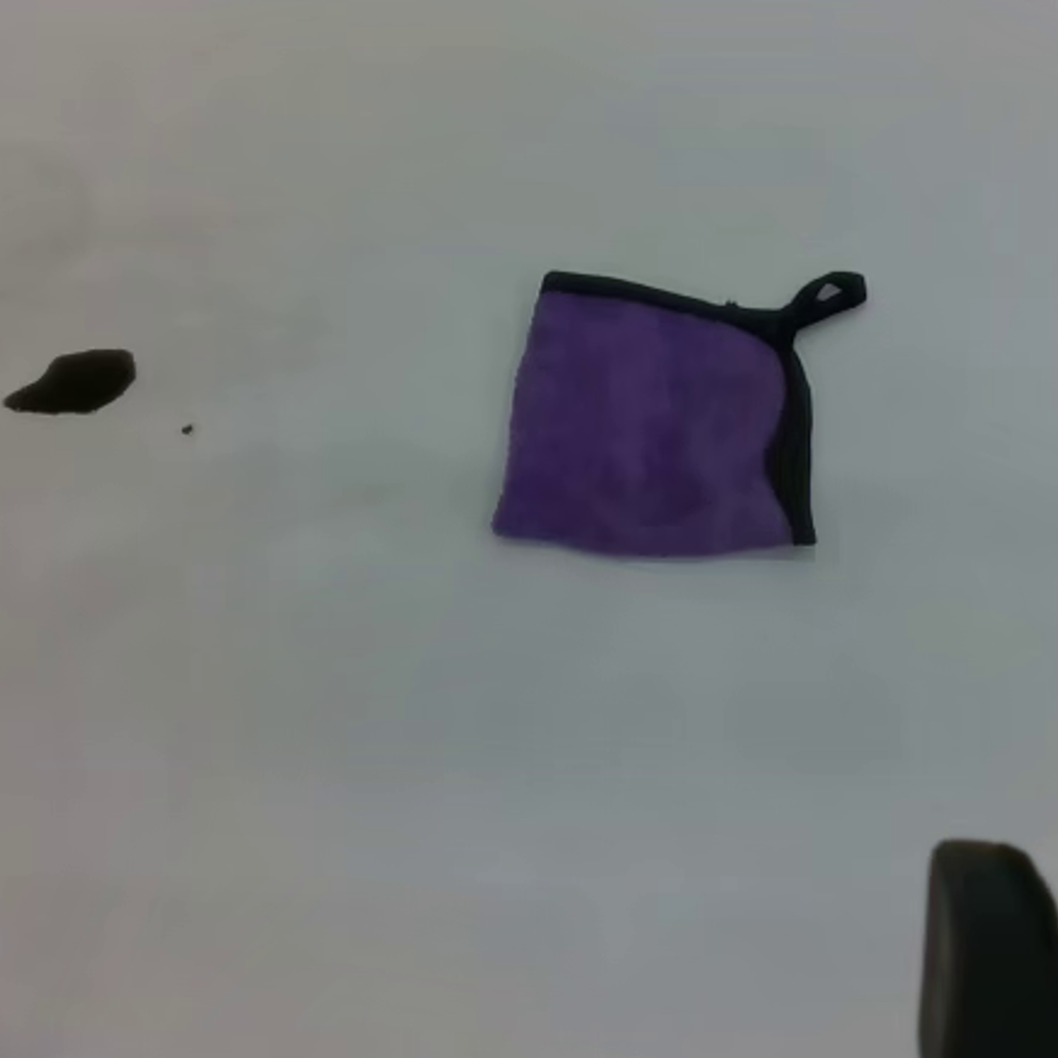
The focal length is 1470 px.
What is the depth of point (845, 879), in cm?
47.9
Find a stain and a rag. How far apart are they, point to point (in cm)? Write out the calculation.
Stain: at (69, 384), depth: about 58.0 cm
Rag: at (653, 418), depth: about 56.6 cm
Difference in the image plane: about 22.8 cm
Depth difference = 58.0 - 56.6 = 1.4 cm
Straight-line distance = sqrt(difference in the image plane^2 + depth difference^2) = sqrt(22.8^2 + 1.4^2) = 22.8 cm
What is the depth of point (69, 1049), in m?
0.456
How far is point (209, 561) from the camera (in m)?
0.540
